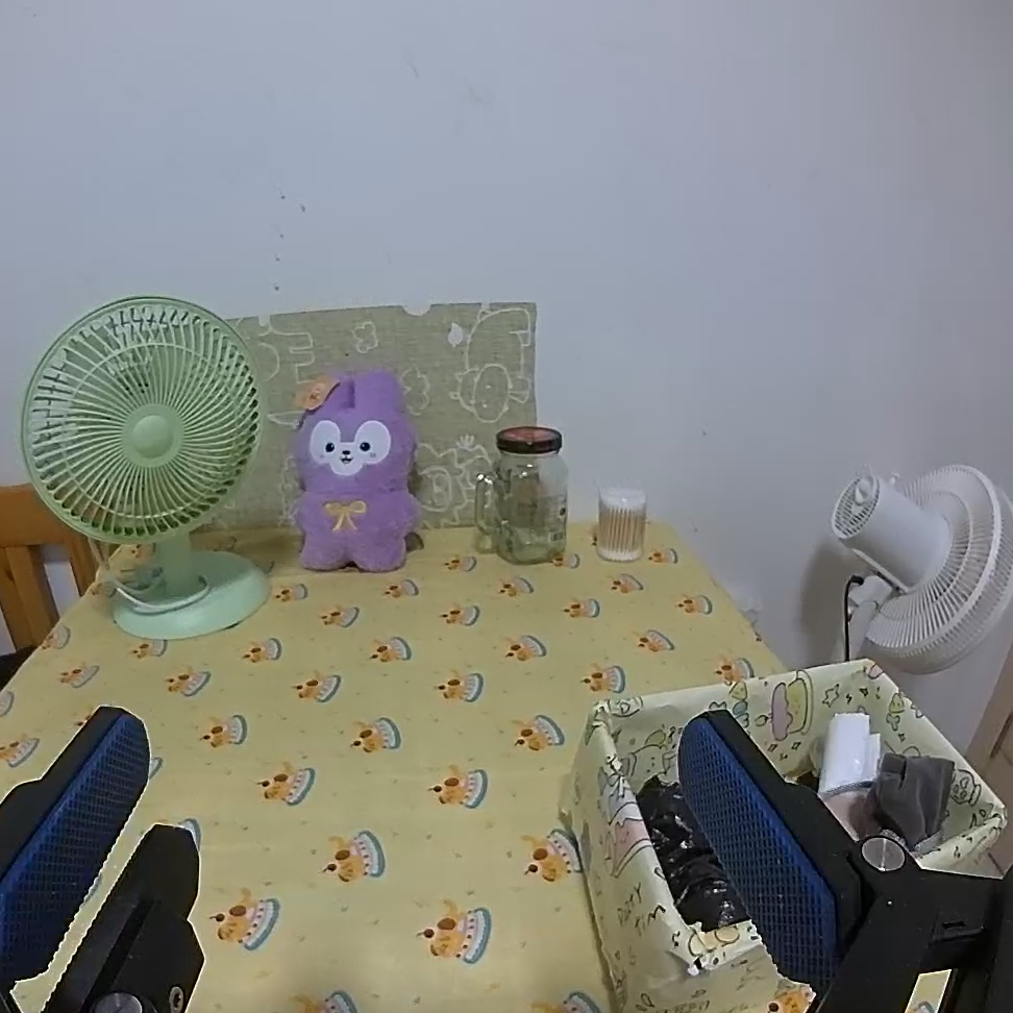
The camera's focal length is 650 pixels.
Query: Taking the green desk fan as the fixed target, in which direction, right or left, must the beige patterned board at (460, 361) travel within the frame?
Result: left
Query: What depth direction, closer to the camera or farther from it, takes the beige patterned board at (460, 361) to the green desk fan?
Result: closer
Query: Along the horizontal axis of the image, is the purple plush bunny left or right of the green desk fan?
Result: right
